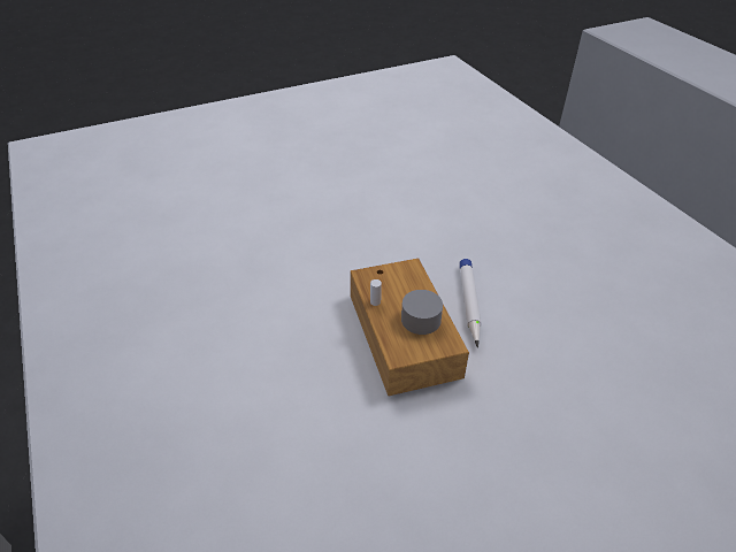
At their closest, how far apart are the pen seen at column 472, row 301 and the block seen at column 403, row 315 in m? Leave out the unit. 0.017
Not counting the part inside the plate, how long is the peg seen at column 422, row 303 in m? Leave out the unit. 0.015
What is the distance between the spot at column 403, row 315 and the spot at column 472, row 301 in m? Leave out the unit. 0.071
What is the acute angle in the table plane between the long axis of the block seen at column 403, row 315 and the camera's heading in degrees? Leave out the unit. 16
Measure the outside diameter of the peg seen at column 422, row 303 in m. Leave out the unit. 0.027
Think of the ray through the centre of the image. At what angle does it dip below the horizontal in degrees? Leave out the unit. 42
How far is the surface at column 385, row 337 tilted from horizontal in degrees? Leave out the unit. 0
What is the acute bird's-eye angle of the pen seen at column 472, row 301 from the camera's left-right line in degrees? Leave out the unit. 89
